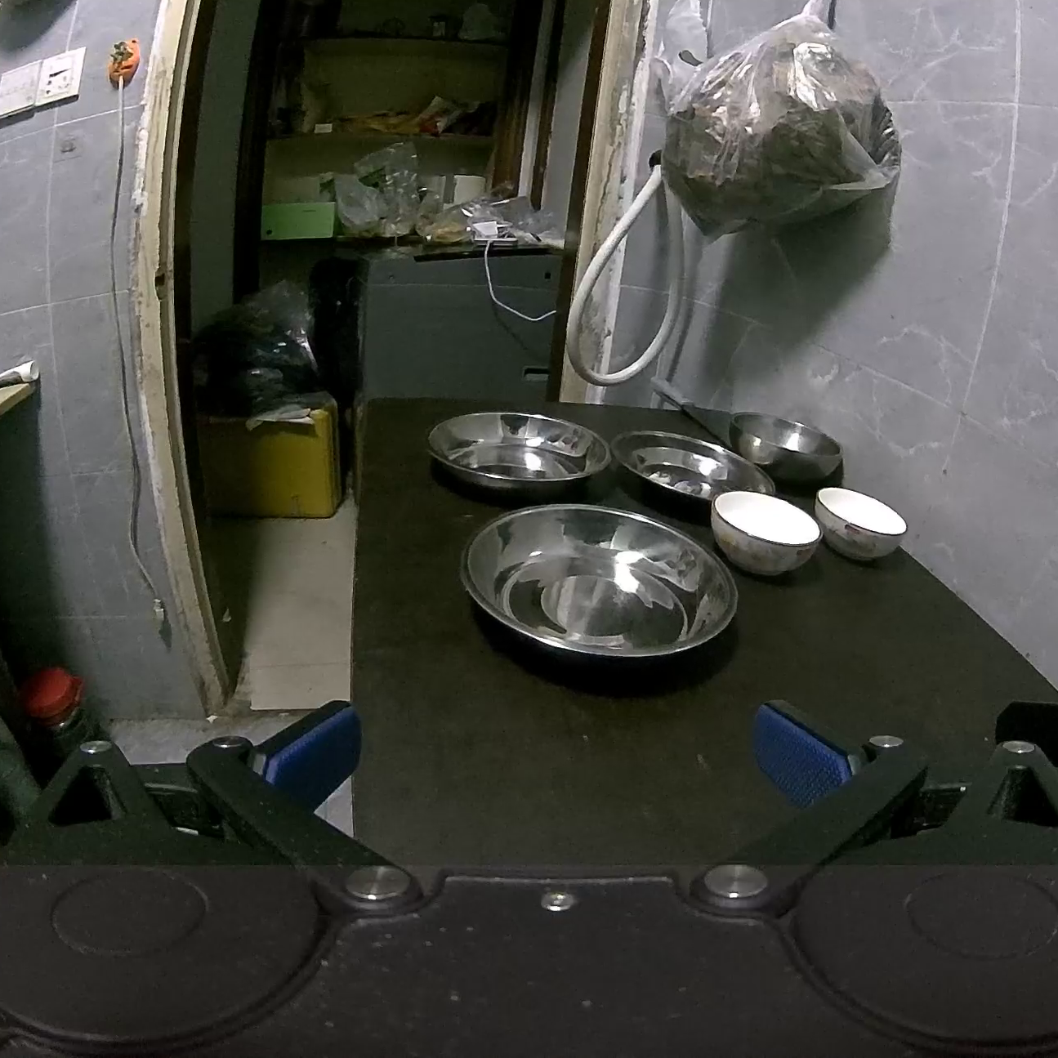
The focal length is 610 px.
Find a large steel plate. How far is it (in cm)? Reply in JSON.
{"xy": [600, 581], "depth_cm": 38.7}
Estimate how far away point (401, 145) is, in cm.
170.4
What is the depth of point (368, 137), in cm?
163.8
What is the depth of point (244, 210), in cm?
160.7
